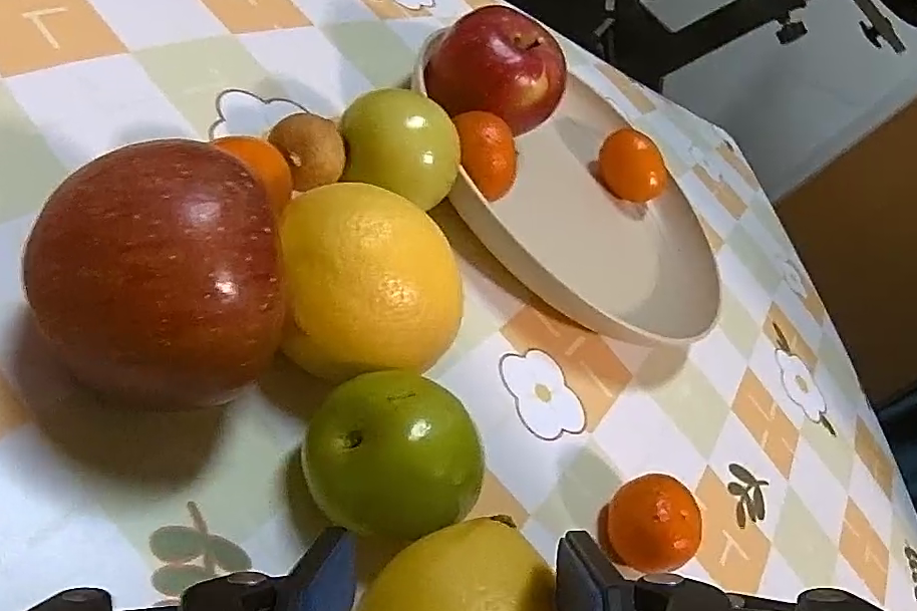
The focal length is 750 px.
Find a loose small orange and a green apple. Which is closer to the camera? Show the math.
Loose small orange: pixel (656, 518), depth ≈ 24.9 cm
Green apple: pixel (393, 452), depth ≈ 17.3 cm
Comparison: 17.3 < 24.9
Closer to the camera: green apple
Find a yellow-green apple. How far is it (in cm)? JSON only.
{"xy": [398, 148], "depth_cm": 24.7}
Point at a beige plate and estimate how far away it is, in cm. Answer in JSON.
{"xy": [610, 263], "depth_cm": 36.4}
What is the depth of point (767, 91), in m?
1.33
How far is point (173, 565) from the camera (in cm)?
16.5
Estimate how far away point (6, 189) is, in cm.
18.1
